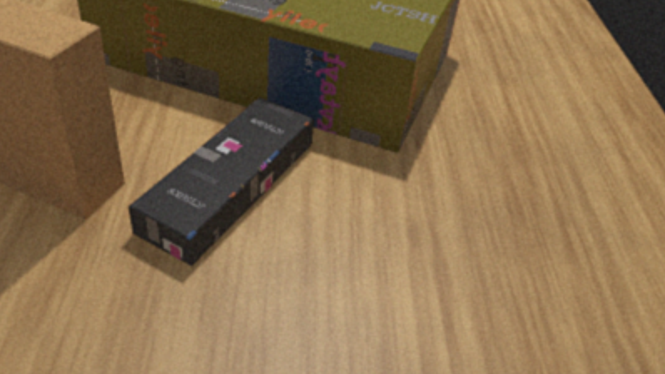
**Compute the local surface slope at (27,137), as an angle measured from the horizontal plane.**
90 degrees

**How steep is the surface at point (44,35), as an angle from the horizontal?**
0 degrees

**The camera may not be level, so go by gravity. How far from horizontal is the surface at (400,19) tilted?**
0 degrees

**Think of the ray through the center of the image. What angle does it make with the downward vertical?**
47 degrees

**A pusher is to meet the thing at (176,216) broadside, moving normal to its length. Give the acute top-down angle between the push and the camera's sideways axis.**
25 degrees

